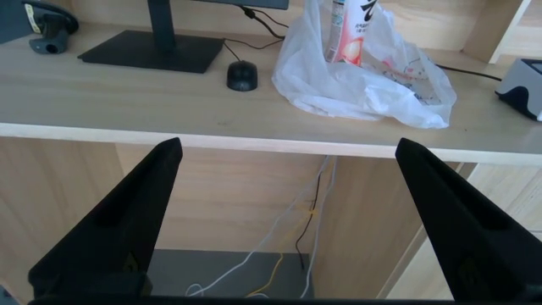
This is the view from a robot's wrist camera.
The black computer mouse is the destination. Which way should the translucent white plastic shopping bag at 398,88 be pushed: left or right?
left

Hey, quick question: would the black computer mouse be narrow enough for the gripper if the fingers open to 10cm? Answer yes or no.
yes

